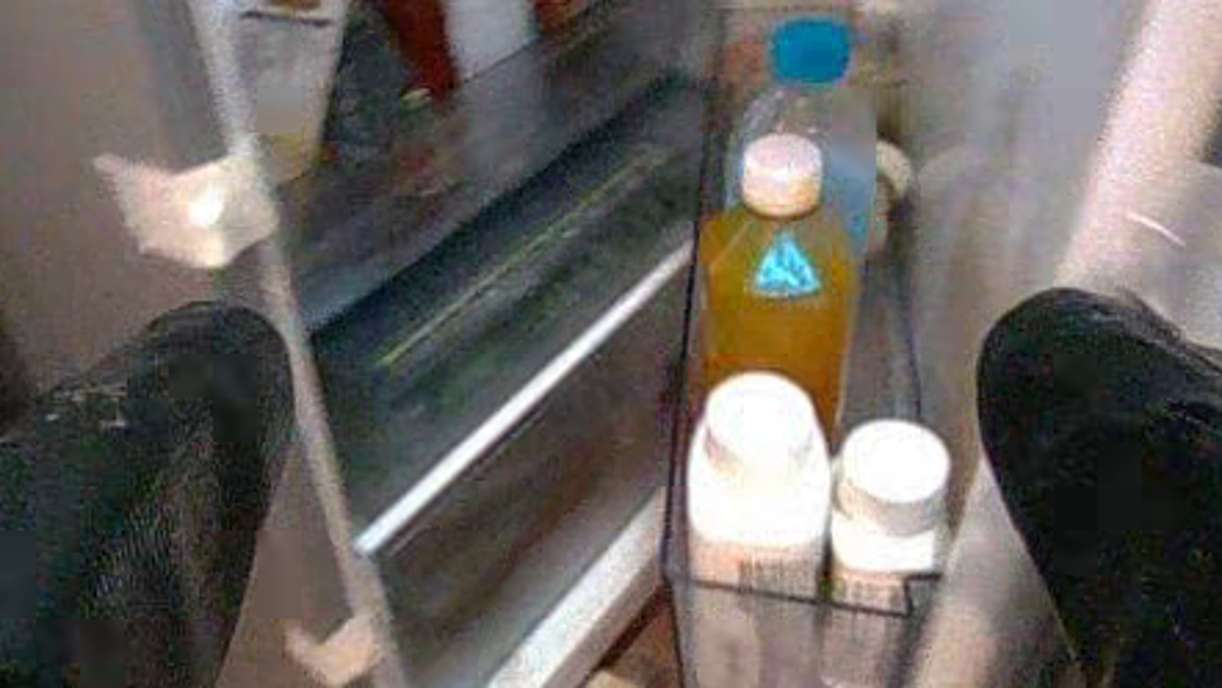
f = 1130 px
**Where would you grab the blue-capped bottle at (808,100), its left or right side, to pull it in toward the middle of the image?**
left

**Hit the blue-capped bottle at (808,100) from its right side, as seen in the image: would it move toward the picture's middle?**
yes

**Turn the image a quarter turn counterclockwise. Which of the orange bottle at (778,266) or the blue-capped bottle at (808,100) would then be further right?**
the orange bottle

